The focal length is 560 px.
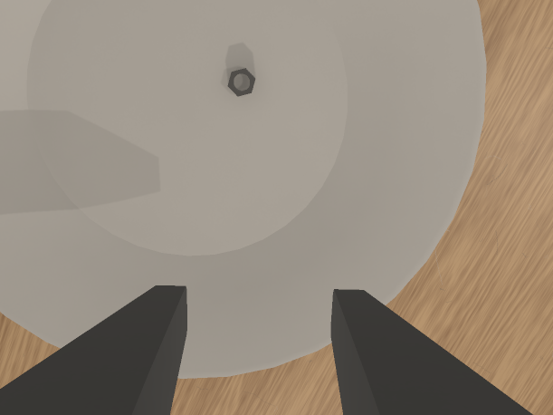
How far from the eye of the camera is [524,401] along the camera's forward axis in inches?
10.47

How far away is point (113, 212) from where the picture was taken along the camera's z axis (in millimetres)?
236

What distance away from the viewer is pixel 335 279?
233 mm

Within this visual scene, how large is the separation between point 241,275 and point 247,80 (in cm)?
8.1

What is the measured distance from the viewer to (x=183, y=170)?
0.761 ft

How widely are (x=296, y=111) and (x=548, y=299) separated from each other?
140 millimetres

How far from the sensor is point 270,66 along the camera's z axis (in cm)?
22.1

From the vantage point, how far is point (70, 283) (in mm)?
234

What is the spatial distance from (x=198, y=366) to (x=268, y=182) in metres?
0.08

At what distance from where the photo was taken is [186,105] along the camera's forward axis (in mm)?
225

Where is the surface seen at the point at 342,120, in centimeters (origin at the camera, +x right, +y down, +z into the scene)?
(2.6, -3.5, 22.7)

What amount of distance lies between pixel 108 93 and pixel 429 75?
0.408ft

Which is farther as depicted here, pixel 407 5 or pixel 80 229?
pixel 80 229

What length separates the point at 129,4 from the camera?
8.46 inches

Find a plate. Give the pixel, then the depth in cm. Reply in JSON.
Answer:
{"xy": [177, 168], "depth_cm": 23.2}

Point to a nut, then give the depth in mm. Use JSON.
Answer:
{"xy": [233, 87], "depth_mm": 218}

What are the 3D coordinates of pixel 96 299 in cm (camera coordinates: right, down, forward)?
(-7.6, 3.9, 23.6)
